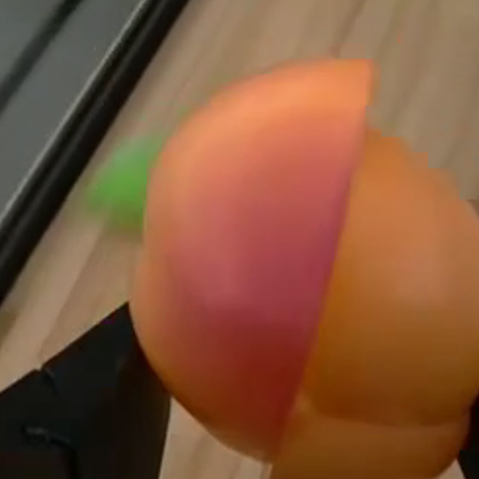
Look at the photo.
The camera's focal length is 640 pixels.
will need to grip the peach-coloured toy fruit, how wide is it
44 mm

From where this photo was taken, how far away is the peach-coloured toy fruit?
72 mm

